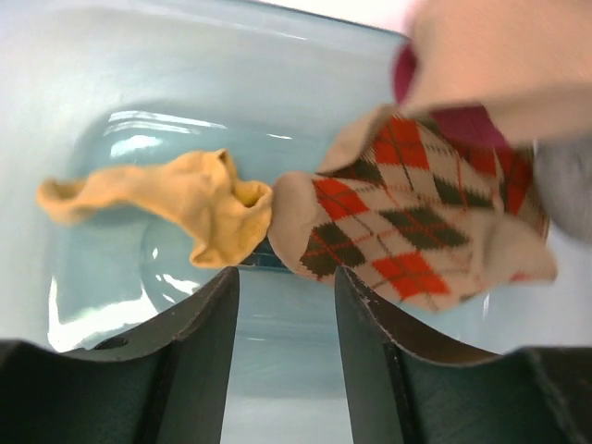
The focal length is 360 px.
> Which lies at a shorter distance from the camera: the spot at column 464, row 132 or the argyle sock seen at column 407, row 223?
The spot at column 464, row 132, it seems.
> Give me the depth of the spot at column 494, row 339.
That's 274 mm.
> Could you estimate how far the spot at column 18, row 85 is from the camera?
232 mm from the camera.
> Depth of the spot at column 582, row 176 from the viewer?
190 mm, roughly.
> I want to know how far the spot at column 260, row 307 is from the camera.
I'd say 245 mm.
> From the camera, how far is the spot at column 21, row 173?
About 229 mm.
